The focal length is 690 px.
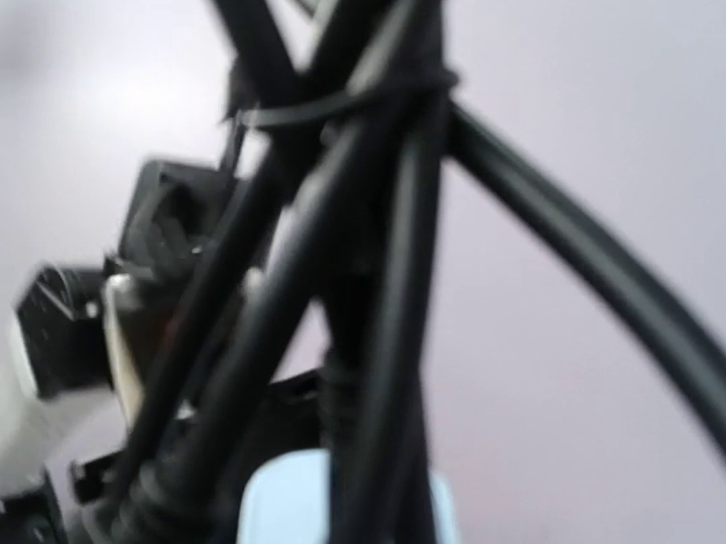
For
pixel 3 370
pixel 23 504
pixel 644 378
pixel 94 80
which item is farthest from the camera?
pixel 644 378

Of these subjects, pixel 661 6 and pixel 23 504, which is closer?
pixel 23 504

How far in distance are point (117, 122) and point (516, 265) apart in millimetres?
386

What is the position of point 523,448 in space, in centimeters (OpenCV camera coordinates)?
(15.0, 16.5, 62.7)

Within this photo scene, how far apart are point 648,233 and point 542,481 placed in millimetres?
257

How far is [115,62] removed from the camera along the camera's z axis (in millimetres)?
591

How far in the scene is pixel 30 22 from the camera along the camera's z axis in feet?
1.921

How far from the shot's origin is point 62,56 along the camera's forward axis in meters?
0.588

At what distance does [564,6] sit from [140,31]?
40.2 cm

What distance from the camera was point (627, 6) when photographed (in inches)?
25.30

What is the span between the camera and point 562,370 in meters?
0.632

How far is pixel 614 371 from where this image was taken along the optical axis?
2.087ft

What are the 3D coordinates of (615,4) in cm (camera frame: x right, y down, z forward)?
(25.1, -26.5, 64.2)

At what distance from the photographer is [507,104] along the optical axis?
0.632 metres

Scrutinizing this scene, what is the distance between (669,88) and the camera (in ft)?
2.117

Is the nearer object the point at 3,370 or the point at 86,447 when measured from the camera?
the point at 3,370

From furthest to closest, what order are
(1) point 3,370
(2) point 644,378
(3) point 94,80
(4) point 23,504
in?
(2) point 644,378
(3) point 94,80
(4) point 23,504
(1) point 3,370

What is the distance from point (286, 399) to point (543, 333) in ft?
1.461

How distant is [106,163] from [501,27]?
38.8 centimetres

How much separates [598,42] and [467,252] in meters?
0.246

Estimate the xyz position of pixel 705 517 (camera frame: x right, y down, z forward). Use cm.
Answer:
(35.0, 24.8, 64.1)

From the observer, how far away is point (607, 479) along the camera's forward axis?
633 millimetres

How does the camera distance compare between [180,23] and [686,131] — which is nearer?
[180,23]
